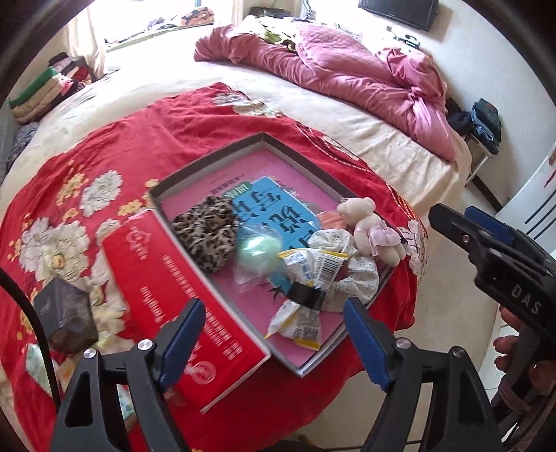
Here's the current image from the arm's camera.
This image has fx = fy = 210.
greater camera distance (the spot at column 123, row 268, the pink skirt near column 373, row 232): the pink skirt near column 373, row 232
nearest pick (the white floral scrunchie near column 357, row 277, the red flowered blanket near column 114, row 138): the white floral scrunchie
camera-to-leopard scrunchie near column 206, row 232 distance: 24.2 centimeters
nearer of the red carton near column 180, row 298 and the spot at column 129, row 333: the red carton near column 180, row 298
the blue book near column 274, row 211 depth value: 29.6 centimeters
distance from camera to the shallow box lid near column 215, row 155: 31.4 centimeters
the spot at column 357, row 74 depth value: 53.0 centimeters
